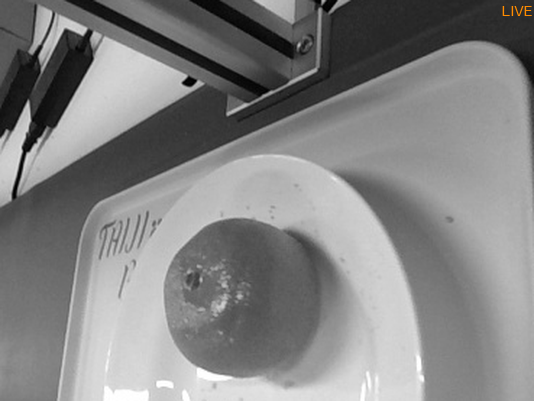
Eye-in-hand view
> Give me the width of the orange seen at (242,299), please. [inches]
2.9 inches.
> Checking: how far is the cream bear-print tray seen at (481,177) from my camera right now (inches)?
8.8 inches.
